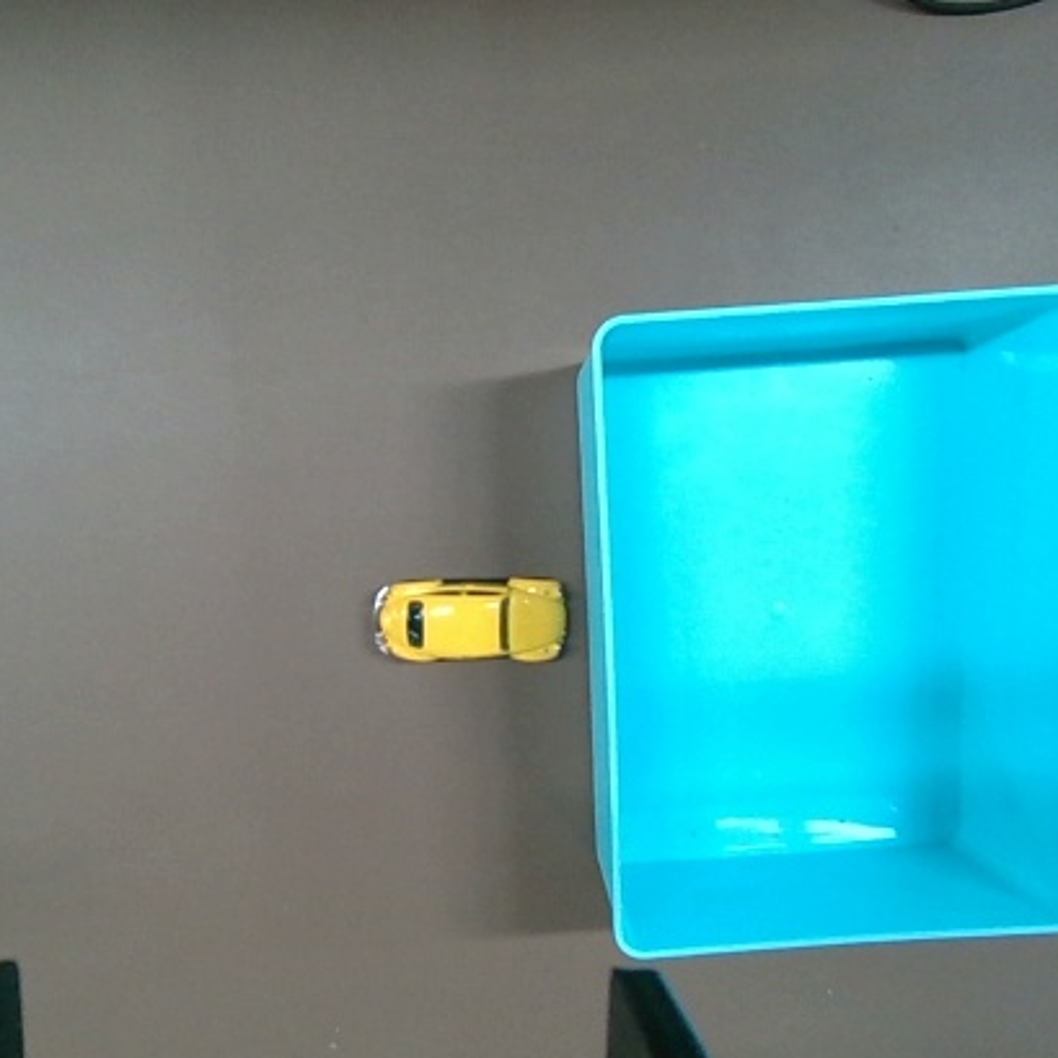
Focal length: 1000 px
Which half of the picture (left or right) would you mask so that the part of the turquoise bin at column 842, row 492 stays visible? left
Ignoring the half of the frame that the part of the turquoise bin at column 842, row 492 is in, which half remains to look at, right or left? left
